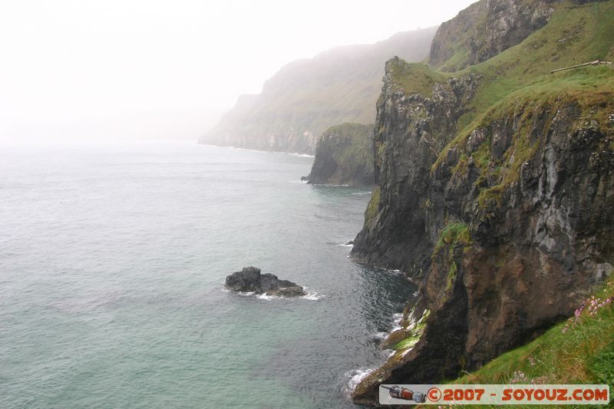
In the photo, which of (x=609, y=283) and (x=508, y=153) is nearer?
(x=609, y=283)

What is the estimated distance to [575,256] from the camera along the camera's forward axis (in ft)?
107

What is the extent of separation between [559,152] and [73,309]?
53.5 meters

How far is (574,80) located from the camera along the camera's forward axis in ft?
127

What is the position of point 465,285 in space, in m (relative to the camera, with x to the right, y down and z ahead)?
(13.39, 6.81, 39.22)

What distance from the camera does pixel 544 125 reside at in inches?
1448

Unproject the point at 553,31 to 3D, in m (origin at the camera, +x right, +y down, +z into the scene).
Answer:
(39.27, -27.48, 73.88)

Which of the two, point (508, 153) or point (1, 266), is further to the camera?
point (1, 266)

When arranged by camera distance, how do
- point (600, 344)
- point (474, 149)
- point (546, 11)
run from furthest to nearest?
point (546, 11)
point (474, 149)
point (600, 344)

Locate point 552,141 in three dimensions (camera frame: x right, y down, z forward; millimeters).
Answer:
(18399, -4708, 34719)

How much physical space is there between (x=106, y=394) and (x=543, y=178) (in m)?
39.1

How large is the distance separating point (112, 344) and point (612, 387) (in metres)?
44.5

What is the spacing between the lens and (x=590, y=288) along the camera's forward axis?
31.5 meters

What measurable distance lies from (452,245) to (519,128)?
40.9ft

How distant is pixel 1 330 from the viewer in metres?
49.8

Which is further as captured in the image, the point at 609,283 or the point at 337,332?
the point at 337,332

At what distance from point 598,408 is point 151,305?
51204 millimetres

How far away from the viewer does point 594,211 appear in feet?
103

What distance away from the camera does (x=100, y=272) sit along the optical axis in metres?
68.5

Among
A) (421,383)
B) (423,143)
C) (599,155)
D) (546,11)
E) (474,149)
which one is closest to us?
(599,155)

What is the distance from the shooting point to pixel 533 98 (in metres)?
40.6

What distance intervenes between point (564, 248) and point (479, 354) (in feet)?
34.6

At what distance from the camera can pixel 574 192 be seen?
1287 inches
